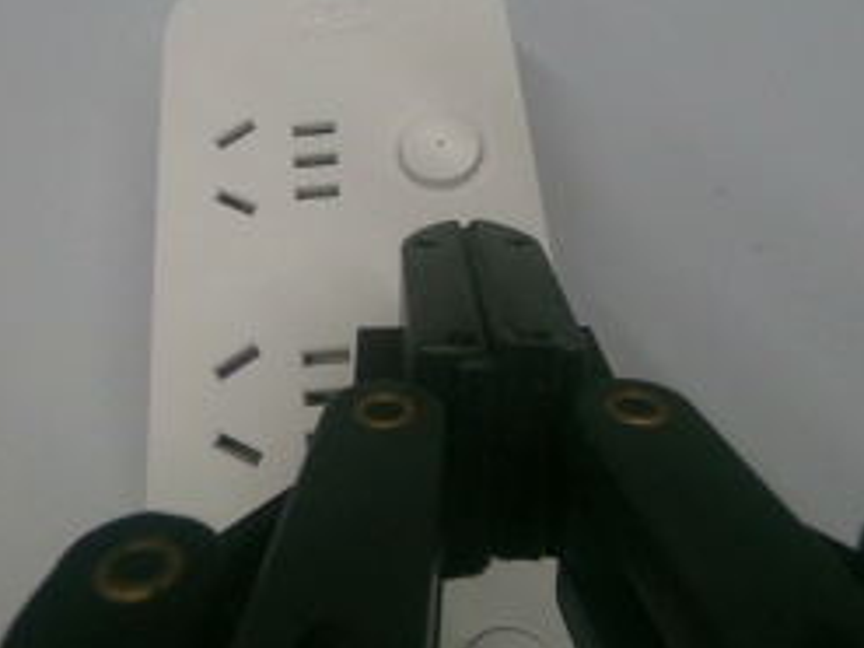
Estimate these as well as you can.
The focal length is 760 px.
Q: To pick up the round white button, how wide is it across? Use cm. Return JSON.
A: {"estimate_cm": 1.4}
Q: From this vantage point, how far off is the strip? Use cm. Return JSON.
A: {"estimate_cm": 13.5}
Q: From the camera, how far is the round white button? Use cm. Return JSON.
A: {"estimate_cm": 13.3}
